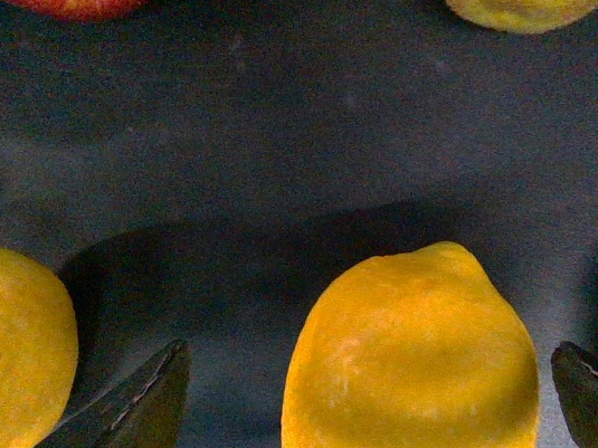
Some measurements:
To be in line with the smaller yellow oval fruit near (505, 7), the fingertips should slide 4.2 centimetres right.
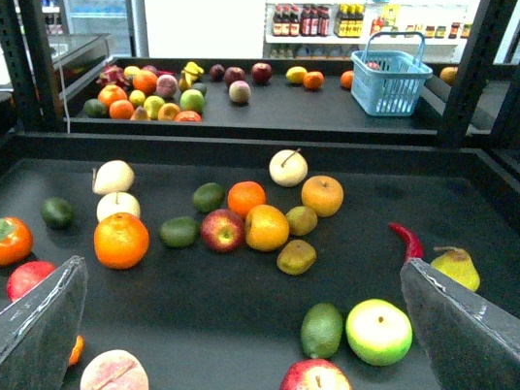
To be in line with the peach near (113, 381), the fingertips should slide 11.7 centimetres left.
